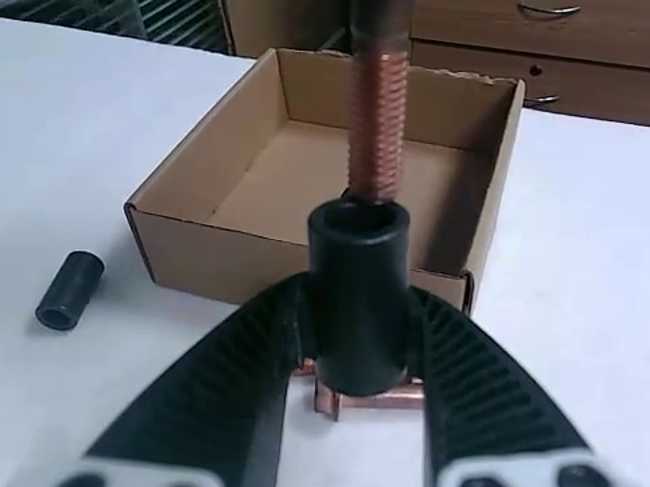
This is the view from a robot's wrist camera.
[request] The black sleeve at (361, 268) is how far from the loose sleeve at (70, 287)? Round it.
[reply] 21 centimetres.
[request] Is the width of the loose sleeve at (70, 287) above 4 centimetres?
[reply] No.
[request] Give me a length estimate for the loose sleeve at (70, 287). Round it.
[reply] 4 centimetres.
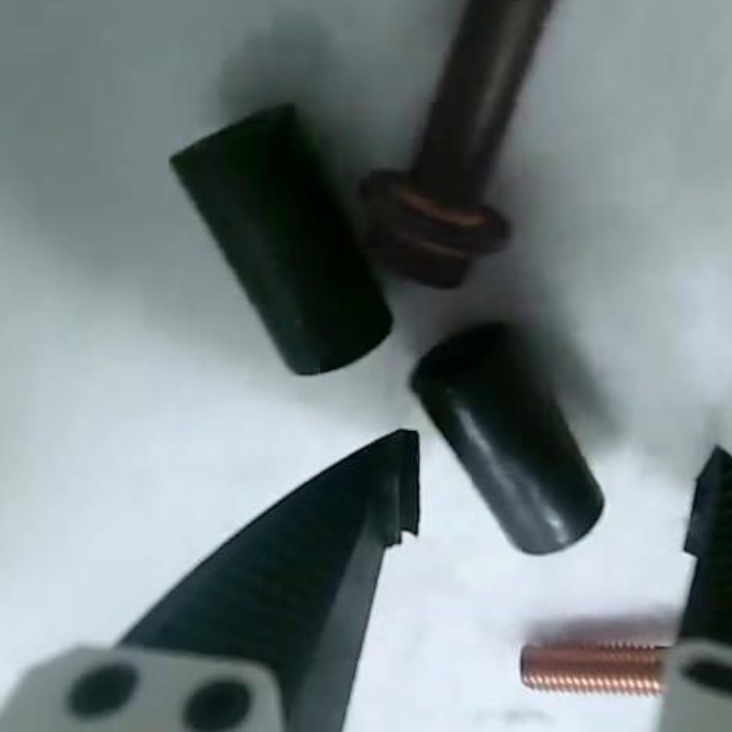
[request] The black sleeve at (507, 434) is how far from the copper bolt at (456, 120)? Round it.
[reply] 5 centimetres.
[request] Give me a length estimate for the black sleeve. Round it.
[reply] 4 centimetres.
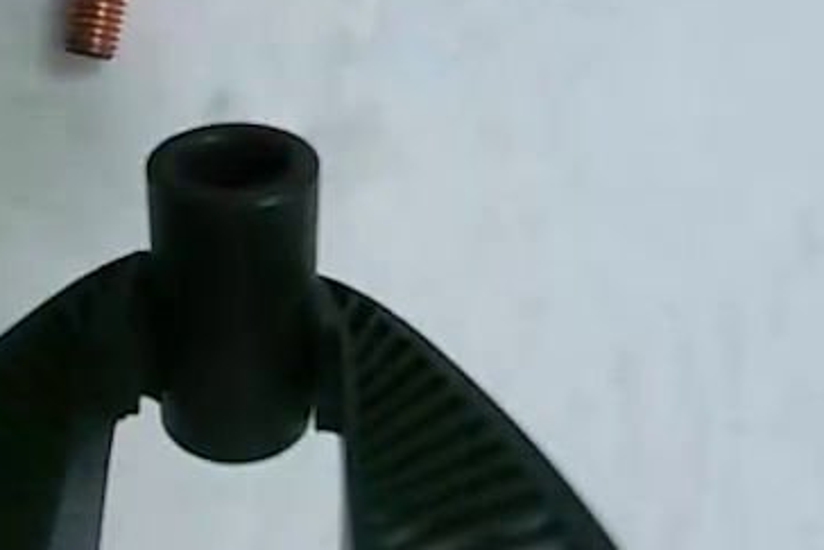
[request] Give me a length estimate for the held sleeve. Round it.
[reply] 4 centimetres.
